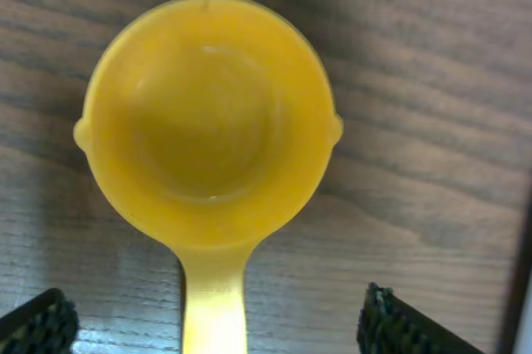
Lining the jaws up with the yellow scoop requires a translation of 0 cm to the left and 3 cm up.
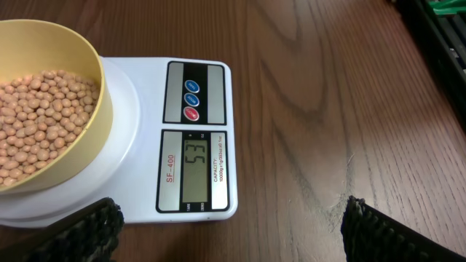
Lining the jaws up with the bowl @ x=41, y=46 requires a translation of 14 cm to the left and 5 cm up.
